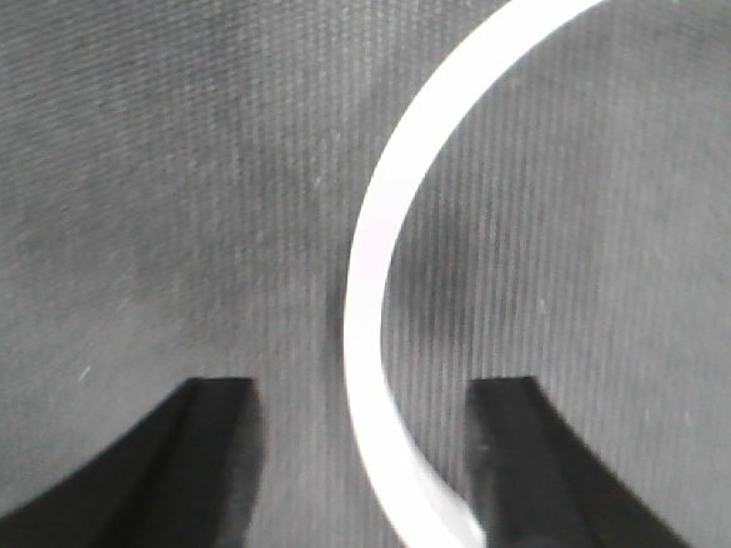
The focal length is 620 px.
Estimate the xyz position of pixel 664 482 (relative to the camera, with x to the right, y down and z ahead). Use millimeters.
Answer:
(77, 53, 164)

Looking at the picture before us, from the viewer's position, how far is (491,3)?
0.127 metres

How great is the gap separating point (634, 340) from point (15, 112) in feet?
0.488

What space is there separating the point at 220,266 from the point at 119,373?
0.120 ft

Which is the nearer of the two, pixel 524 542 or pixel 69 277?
pixel 524 542

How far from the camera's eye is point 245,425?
0.099m

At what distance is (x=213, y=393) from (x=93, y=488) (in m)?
0.027

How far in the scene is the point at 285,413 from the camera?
0.152 metres

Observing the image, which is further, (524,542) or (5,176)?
(5,176)

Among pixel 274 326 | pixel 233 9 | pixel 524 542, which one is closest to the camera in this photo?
pixel 524 542

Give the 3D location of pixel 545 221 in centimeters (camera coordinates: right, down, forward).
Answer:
(4.1, -1.2, 14.1)

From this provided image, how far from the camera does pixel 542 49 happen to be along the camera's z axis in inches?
5.10

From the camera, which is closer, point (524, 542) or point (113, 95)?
point (524, 542)

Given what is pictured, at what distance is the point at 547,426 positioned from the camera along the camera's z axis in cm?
9.3

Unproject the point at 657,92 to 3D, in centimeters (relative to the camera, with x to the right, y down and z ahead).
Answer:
(6.3, -3.9, 13.4)

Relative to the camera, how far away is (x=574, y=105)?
13.4 cm

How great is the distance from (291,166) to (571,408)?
0.091m

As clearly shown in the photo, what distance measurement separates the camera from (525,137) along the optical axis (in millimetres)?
135

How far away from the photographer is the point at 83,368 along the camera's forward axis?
147mm

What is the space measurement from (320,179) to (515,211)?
45mm

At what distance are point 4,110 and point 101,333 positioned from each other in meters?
0.053

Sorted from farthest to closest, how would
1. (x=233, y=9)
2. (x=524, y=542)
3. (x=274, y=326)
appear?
(x=274, y=326) > (x=233, y=9) > (x=524, y=542)

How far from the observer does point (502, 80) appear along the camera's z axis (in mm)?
131
